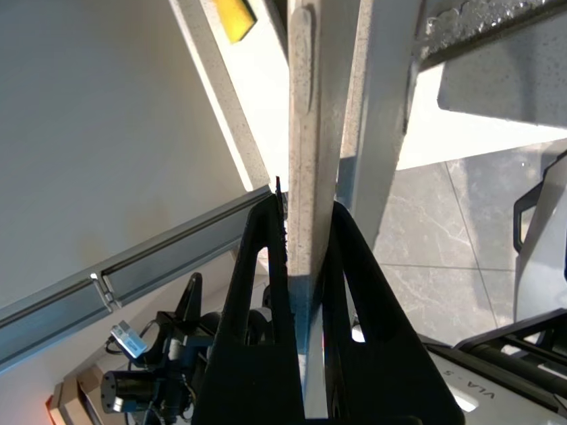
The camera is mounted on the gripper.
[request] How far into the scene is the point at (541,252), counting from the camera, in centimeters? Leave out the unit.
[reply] 111
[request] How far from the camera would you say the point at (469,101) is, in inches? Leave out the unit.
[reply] 17
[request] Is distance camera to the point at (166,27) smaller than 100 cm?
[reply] Yes.
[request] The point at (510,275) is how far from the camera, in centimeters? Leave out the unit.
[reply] 146
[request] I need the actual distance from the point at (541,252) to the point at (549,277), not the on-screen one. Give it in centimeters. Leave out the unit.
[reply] 7
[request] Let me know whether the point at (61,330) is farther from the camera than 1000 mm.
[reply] No.
